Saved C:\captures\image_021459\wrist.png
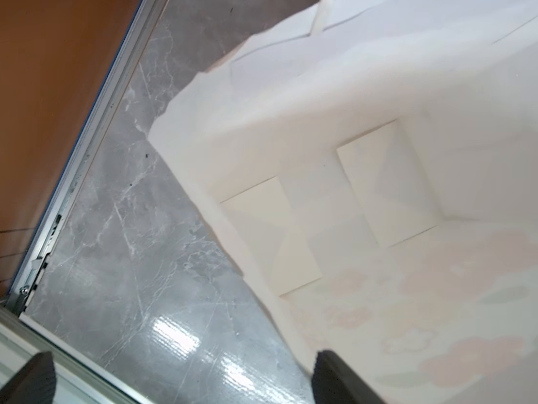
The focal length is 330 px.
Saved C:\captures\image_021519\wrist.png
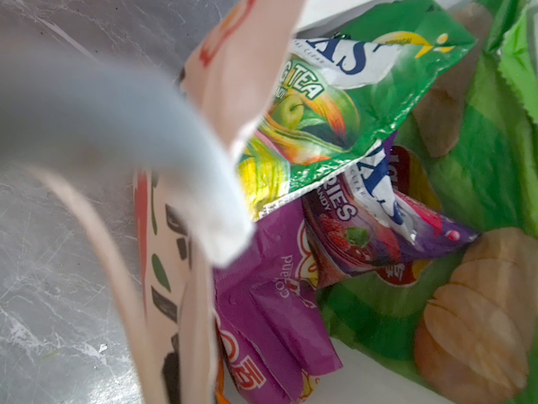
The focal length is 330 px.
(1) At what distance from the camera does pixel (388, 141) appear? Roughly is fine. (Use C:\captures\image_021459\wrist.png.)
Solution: 39 cm
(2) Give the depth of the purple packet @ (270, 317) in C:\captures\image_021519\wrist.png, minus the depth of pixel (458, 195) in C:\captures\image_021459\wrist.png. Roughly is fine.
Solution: -18 cm
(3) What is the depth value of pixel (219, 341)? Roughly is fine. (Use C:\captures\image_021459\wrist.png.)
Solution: 37 cm
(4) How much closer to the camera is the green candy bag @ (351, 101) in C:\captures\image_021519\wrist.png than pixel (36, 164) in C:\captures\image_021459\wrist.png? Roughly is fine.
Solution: 18 cm
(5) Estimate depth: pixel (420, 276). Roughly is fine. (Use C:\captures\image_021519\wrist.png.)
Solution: 19 cm
